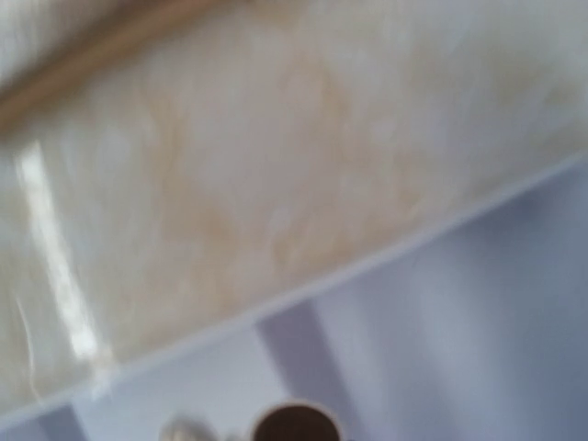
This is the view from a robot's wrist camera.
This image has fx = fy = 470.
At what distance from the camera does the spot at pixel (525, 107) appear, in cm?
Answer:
15
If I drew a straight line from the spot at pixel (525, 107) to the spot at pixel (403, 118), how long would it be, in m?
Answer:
0.05
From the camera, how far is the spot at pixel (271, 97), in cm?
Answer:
14
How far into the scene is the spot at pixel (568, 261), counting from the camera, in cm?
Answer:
15
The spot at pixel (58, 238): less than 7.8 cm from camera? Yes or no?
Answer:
no
